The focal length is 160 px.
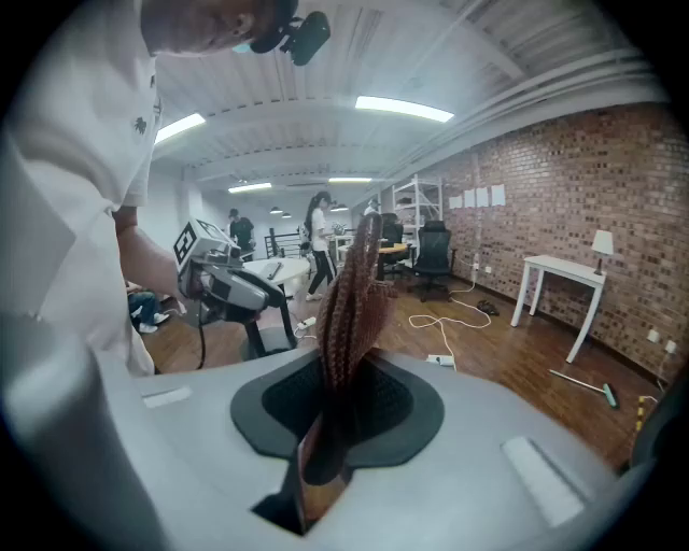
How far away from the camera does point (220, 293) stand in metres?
0.162

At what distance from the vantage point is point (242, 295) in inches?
6.60

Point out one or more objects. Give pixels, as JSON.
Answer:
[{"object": "cloth", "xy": [350, 291]}]

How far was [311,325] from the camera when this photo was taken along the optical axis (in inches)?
63.51
